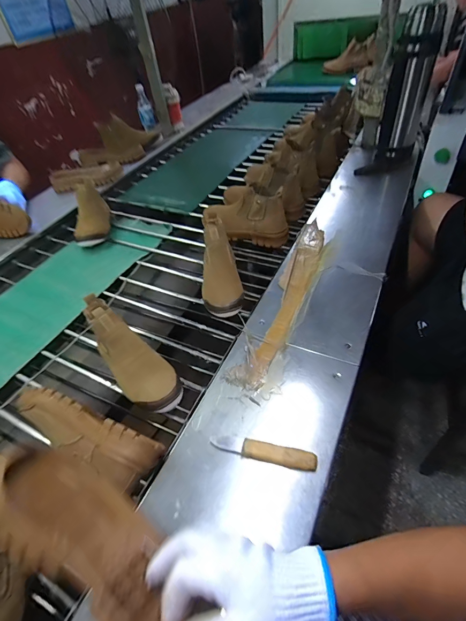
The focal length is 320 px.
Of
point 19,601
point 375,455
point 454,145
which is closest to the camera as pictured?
point 19,601

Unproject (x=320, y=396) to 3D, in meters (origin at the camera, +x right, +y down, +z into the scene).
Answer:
(0.150, 0.149, 0.560)

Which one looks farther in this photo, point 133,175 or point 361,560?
point 133,175

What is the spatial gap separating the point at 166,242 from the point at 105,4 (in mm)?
1392

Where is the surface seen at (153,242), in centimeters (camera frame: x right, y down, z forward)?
(-24.5, -21.0, 100.7)

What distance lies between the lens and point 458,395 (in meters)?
1.25

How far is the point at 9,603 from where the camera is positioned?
39.8 cm

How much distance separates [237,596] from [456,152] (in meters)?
1.20

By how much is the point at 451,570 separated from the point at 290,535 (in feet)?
0.60

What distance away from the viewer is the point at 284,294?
74.5 centimetres

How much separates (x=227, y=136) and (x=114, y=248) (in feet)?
3.31

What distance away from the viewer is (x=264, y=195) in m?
0.87

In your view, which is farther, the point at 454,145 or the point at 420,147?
the point at 420,147

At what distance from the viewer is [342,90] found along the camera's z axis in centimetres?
143.3

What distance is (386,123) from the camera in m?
1.12

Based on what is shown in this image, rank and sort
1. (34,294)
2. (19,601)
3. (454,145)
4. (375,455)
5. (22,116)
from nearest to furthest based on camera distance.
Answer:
(19,601) → (34,294) → (454,145) → (375,455) → (22,116)

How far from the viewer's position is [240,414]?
0.56m

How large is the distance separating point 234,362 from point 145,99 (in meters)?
1.45

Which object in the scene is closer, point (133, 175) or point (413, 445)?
point (413, 445)

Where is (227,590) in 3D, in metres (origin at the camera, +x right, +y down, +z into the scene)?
(-0.005, 0.255, 0.295)

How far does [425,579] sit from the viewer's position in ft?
1.05

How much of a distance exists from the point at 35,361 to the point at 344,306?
0.70m

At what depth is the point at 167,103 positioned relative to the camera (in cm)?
149.3
